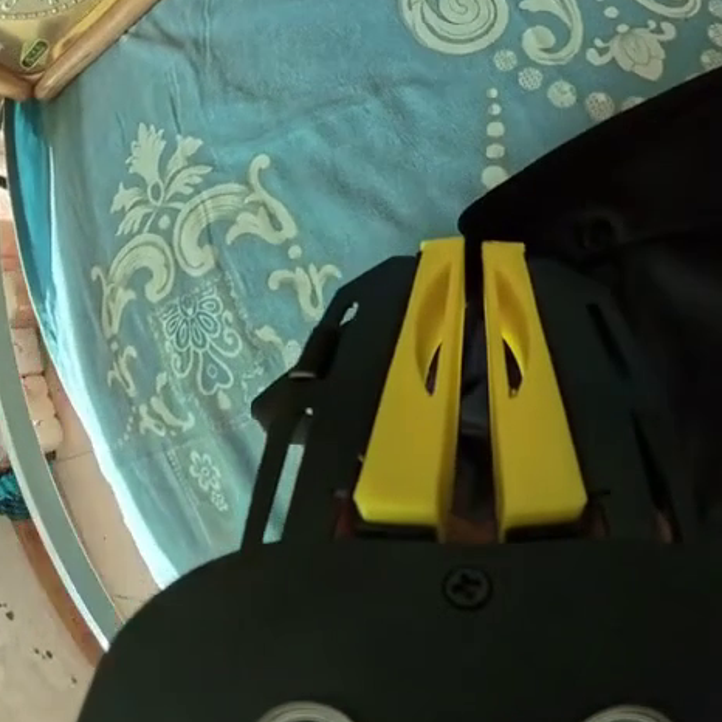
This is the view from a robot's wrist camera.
Between the point at (248, 462) and the point at (595, 27), what's closest to the camera?
Answer: The point at (595, 27)
Which is the more distant of the point at (182, 538) and the point at (244, 267)?
Answer: The point at (182, 538)
Pick the farther one: the point at (217, 47) or the point at (504, 123).
Answer: The point at (217, 47)
